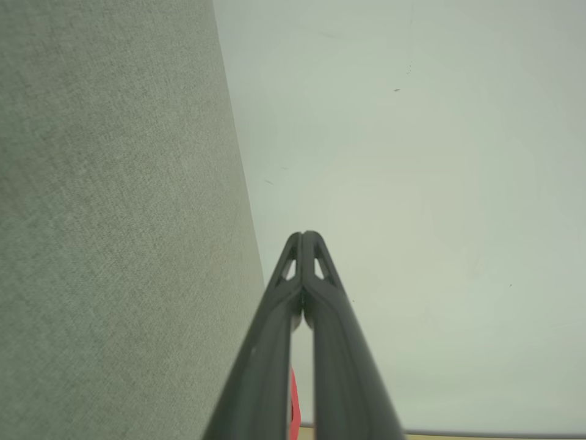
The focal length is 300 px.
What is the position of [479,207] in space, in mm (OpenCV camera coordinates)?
(335, -23, 515)

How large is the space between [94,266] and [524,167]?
0.60 m

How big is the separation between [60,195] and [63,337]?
7.3cm

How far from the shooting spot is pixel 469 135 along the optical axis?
1.554 ft

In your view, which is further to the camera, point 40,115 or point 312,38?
point 312,38

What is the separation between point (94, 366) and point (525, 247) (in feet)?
2.18

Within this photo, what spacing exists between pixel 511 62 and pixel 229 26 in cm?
43.3

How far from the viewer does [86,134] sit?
0.16 metres

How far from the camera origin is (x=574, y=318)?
56.8 centimetres

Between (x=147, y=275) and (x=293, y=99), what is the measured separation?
392 millimetres

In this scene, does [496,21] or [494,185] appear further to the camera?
[494,185]

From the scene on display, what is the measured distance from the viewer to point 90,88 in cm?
16.6

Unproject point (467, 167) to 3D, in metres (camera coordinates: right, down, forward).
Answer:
(0.297, -0.089, 0.493)

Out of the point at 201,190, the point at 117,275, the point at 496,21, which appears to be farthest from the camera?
the point at 496,21

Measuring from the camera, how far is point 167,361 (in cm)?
23.9

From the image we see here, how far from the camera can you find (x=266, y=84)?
50.2cm

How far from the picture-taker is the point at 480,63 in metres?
0.43

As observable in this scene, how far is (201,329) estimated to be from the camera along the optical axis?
0.32 meters

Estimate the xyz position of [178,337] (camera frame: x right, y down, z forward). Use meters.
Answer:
(-0.103, 0.105, 0.259)

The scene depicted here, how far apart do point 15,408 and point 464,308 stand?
2.280 feet

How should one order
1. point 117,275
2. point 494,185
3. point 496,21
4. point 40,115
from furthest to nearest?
point 494,185 → point 496,21 → point 117,275 → point 40,115

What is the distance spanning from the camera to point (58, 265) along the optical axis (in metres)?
0.15

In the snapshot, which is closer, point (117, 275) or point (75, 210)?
point (75, 210)
